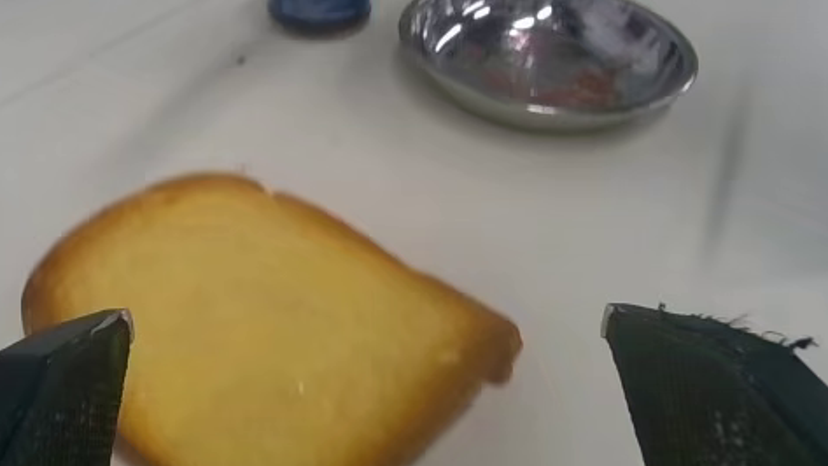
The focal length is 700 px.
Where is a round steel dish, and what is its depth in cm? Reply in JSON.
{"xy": [533, 53], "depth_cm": 35.7}
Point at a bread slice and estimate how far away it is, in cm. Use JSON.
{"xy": [300, 361], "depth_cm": 19.6}
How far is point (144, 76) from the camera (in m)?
0.34
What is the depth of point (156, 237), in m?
0.23
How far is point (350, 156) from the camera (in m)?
0.30
